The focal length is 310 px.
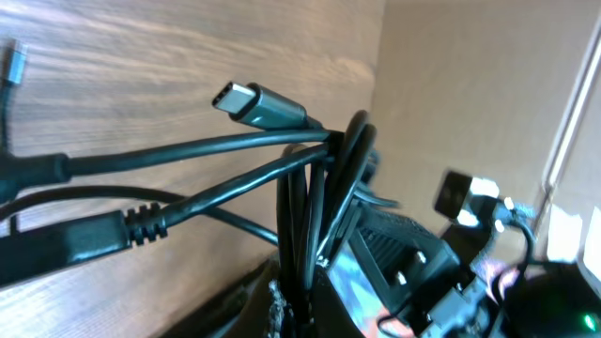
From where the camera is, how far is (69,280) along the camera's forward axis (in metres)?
0.281

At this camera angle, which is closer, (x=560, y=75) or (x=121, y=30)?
(x=121, y=30)

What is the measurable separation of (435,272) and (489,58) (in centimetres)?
64.8

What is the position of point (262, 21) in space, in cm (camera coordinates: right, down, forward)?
(-5.3, -20.1, 41.2)

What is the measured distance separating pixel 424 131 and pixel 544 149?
0.832 feet

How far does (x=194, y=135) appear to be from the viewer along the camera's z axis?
362mm

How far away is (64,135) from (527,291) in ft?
1.300

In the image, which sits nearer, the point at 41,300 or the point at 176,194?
the point at 41,300

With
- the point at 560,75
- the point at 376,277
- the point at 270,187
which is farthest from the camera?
the point at 560,75

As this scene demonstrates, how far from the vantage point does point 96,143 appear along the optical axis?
0.892 feet

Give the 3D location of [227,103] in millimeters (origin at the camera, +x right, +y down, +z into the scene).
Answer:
(-22, -20, 92)

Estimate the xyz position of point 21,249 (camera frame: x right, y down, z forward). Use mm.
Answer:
(-82, 23, 88)

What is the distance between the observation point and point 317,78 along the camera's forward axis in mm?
569

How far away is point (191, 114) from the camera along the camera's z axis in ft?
1.152

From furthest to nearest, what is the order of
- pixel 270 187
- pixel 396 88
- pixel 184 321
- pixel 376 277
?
pixel 396 88, pixel 270 187, pixel 184 321, pixel 376 277

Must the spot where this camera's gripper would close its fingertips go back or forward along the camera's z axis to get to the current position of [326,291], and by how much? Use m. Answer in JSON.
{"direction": "back", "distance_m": 0.022}

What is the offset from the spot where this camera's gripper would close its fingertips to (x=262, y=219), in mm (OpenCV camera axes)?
(-66, 52, 428)

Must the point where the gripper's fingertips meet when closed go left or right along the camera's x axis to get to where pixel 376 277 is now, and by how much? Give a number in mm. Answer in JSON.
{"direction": "right", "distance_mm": 56}

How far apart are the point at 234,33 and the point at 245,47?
2.5 centimetres

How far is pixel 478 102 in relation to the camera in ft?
2.332

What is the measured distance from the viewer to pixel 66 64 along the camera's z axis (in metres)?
0.240

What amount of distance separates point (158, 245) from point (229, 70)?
22.8 centimetres

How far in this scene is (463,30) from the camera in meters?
0.695

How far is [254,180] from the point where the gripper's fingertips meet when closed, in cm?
3.3

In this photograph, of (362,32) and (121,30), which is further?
(362,32)

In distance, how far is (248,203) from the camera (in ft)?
1.577

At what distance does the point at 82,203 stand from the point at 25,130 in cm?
7.6
